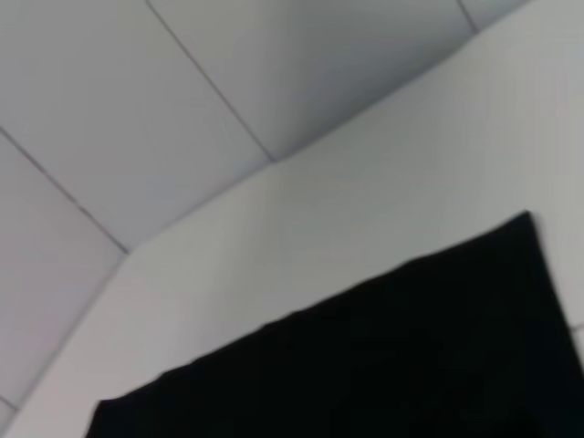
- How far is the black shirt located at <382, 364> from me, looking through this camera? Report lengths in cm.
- Looks like 39.6 centimeters.
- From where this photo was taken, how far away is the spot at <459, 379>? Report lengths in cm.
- I'd estimate 34.3 centimeters.
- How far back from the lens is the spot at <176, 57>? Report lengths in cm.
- 89.4 centimeters, roughly.
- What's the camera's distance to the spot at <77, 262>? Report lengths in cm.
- Depth: 105.9 centimeters.
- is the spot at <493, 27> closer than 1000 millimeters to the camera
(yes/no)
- Yes
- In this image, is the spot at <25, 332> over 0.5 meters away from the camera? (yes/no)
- Yes
